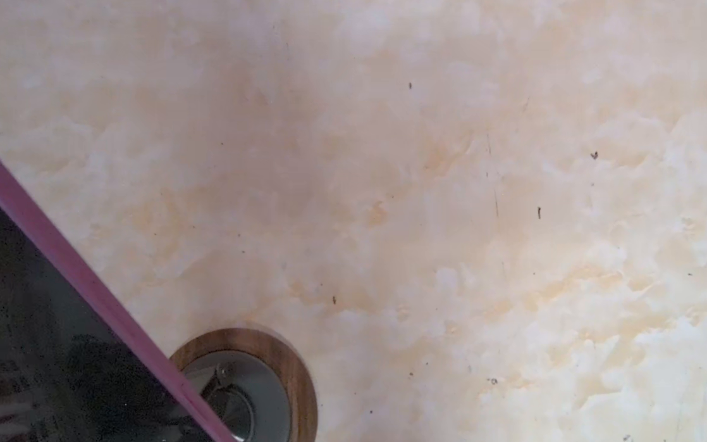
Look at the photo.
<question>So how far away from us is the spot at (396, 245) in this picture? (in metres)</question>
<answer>I'd say 0.252 m.</answer>
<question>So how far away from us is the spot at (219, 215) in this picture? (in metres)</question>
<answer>I'd say 0.278 m.</answer>
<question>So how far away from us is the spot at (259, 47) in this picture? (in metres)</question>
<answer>I'd say 0.302 m.</answer>
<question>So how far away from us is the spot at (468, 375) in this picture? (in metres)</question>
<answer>I'd say 0.224 m.</answer>
